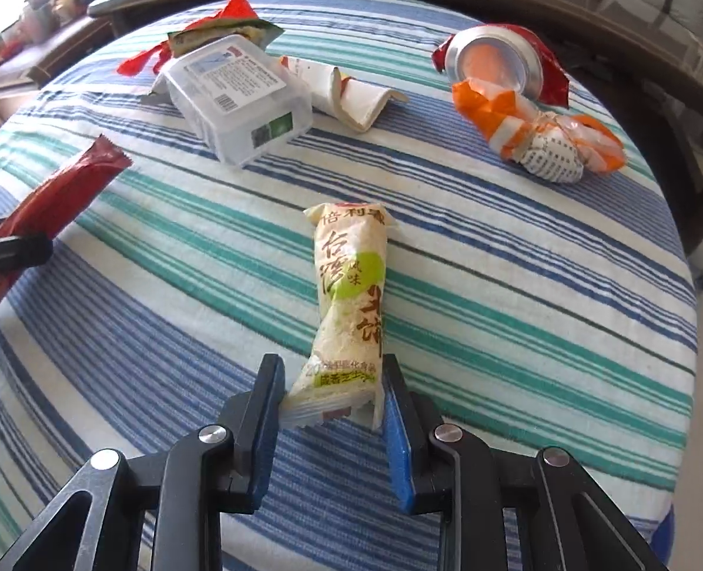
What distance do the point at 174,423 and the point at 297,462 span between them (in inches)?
1.98

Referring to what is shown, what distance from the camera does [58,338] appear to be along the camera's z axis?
136mm

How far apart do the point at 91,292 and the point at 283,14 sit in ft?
1.13

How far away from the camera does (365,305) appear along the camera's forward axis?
4.60 inches

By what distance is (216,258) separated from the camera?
15.8 cm

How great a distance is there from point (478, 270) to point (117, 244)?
0.18m

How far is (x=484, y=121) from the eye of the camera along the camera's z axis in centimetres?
16.9

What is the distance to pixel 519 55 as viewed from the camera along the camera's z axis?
170 millimetres

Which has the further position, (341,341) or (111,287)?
(111,287)

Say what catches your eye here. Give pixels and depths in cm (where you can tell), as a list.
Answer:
- paper carton (347,93)
- red wrapper (54,204): 15.0 cm
- pale yellow snack packet (350,288): 11.9 cm
- tipped red can (496,57): 17.9 cm

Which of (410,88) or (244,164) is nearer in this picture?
(244,164)

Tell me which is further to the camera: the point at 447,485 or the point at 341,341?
the point at 341,341

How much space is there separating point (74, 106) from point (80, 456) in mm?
318

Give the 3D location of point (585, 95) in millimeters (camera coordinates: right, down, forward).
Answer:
(210, -162, 237)

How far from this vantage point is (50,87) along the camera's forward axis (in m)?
0.28

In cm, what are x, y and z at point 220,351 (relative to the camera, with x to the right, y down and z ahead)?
(-5.2, 2.7, 13.7)

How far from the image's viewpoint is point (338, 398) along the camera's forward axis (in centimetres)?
10.4

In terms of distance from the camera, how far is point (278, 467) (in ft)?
0.38
